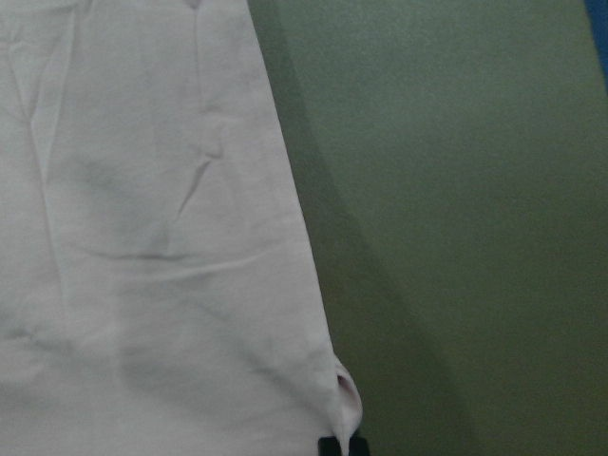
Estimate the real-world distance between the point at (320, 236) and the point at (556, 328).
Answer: 92mm
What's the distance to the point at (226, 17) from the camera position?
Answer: 184mm
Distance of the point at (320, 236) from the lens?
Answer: 175mm
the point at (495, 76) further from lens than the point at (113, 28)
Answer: no
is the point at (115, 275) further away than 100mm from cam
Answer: yes
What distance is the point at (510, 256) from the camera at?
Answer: 163mm
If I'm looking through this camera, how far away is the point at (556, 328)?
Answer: 159mm
